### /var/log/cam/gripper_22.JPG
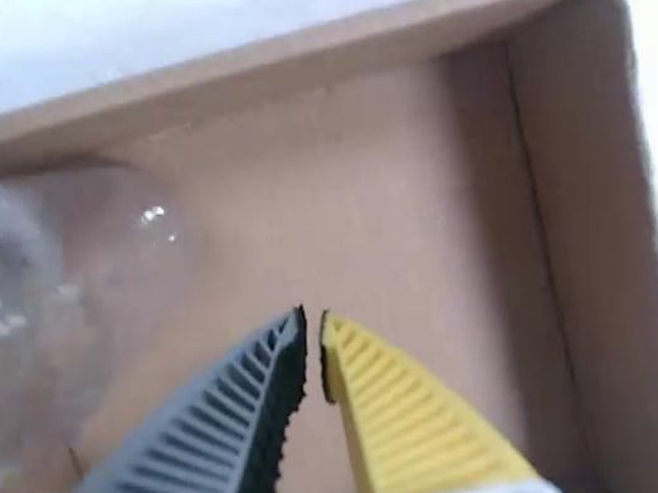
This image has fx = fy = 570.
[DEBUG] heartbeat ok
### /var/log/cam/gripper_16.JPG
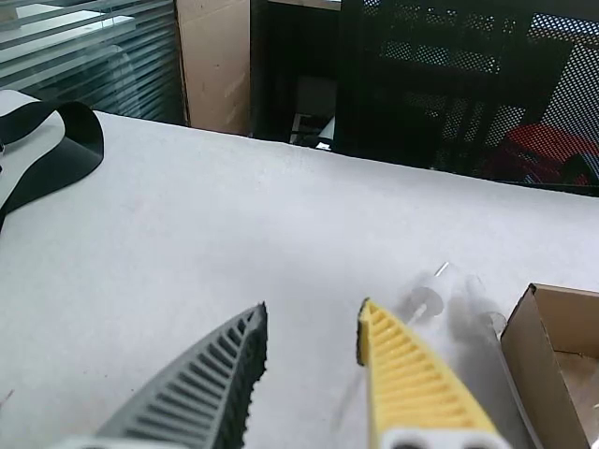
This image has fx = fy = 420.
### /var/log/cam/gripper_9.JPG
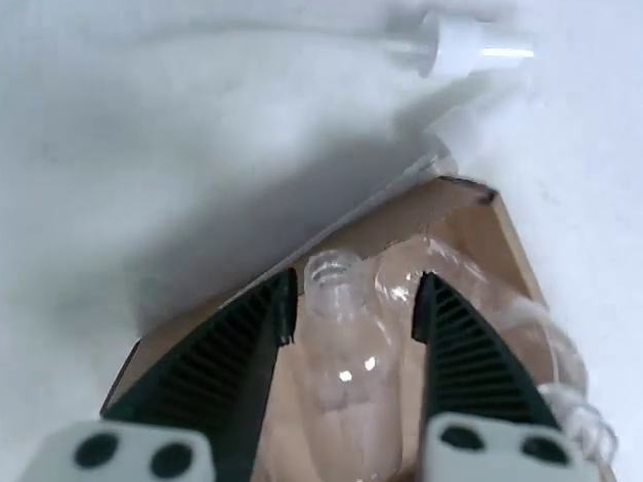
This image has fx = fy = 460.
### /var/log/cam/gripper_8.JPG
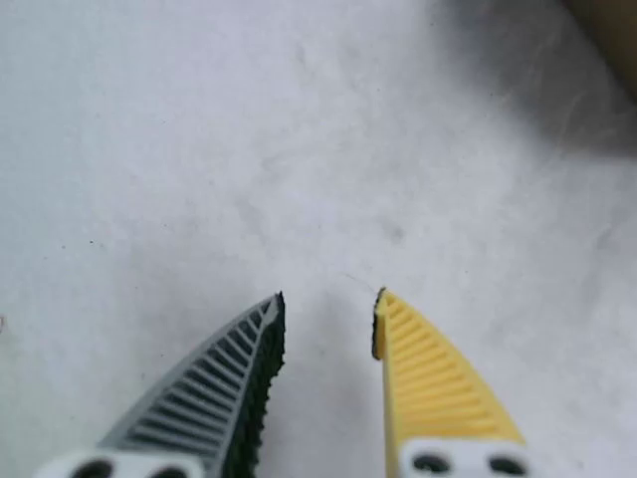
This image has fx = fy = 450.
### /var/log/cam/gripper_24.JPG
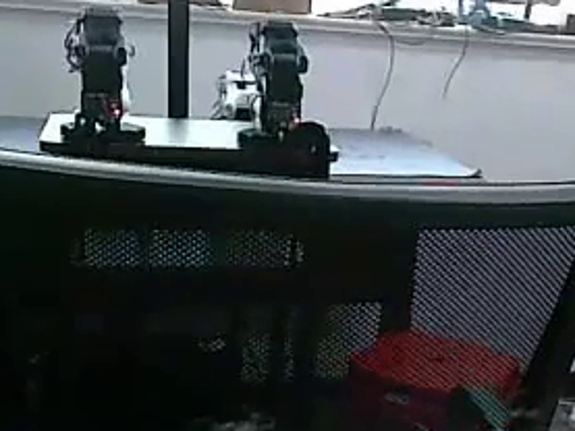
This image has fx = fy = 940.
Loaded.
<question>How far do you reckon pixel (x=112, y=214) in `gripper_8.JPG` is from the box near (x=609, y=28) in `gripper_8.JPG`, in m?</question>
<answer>0.240 m</answer>
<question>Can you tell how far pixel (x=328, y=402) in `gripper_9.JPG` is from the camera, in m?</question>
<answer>0.224 m</answer>
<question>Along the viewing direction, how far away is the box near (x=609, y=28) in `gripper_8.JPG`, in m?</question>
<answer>0.157 m</answer>
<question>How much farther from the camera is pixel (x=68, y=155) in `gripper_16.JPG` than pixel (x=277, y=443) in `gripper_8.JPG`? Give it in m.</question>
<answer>0.248 m</answer>
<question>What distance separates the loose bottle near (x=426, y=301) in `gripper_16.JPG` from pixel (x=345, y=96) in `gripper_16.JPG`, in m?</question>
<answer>0.435 m</answer>
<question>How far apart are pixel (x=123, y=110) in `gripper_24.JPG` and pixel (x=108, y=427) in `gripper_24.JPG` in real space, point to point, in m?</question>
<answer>0.727 m</answer>
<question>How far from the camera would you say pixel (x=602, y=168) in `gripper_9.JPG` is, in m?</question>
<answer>0.229 m</answer>
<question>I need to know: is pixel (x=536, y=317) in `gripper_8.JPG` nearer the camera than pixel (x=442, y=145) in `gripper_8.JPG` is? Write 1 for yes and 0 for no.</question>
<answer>1</answer>
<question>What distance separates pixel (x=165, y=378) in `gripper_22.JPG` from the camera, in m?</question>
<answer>0.175 m</answer>
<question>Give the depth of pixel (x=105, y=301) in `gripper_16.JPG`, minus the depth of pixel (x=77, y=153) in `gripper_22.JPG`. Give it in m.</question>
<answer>0.142 m</answer>
